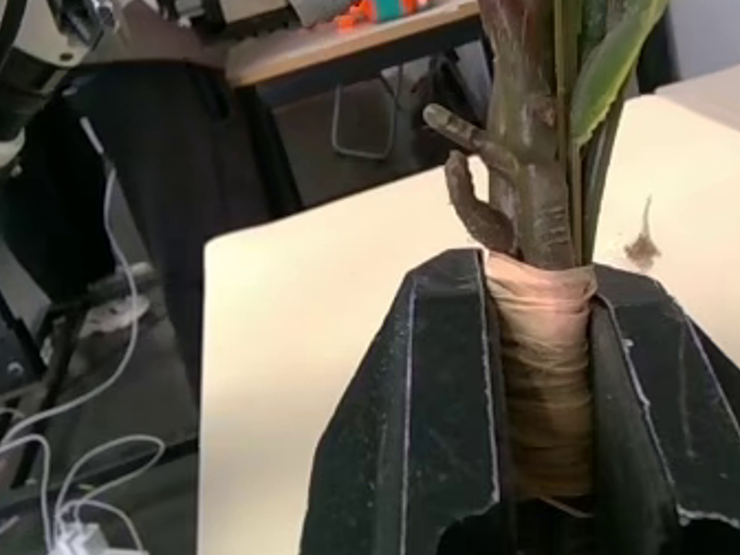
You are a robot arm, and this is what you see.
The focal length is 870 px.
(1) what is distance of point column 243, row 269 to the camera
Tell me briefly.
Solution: 65.3 cm from the camera.
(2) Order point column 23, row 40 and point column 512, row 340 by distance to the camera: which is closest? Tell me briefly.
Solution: point column 512, row 340
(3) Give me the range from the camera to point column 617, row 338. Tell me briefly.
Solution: 7.6 cm.
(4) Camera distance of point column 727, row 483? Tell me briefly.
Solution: Estimated at 6.1 cm.
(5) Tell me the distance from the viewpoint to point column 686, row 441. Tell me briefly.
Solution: Roughly 6.4 cm from the viewpoint.
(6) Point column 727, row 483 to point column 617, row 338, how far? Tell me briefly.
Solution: Around 1.7 cm, point to point.
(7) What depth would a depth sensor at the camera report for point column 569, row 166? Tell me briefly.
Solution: Close to 8.3 cm.
